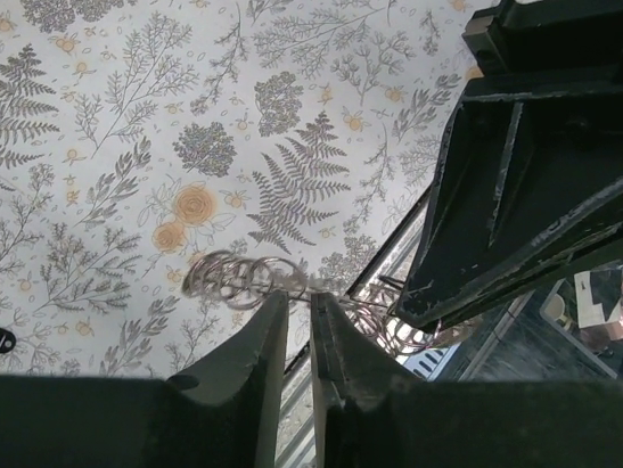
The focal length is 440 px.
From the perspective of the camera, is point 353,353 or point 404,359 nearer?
point 353,353

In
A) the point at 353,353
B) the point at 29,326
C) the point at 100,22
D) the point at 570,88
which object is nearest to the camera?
the point at 353,353

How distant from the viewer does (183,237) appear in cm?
44.7

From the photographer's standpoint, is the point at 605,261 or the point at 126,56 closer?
the point at 605,261

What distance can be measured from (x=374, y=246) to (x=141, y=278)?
0.24 meters

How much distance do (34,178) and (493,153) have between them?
0.43 meters

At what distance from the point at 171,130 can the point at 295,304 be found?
220 mm

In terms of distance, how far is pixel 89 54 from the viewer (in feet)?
1.45

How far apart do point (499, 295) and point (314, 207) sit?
1.117 ft

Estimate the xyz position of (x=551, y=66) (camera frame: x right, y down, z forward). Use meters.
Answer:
(0.075, -0.053, 0.140)

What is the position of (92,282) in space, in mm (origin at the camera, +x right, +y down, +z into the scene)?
(-214, 48, 428)

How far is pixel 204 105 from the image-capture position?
1.506 ft

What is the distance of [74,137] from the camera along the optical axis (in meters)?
0.43

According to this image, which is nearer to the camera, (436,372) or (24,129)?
(24,129)

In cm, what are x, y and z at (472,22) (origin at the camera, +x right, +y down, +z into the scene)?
(5.1, -6.8, 14.2)

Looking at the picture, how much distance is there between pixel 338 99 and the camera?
48.6 centimetres

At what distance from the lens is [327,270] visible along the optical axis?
1.551ft

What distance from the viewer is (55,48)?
43.5 centimetres

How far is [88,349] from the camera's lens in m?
0.42

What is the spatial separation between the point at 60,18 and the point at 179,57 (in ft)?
0.39

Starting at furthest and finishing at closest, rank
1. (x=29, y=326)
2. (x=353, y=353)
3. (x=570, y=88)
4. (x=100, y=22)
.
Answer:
(x=100, y=22) → (x=29, y=326) → (x=570, y=88) → (x=353, y=353)

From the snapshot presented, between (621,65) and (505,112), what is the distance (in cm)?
3.5

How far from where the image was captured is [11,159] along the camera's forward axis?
422 millimetres
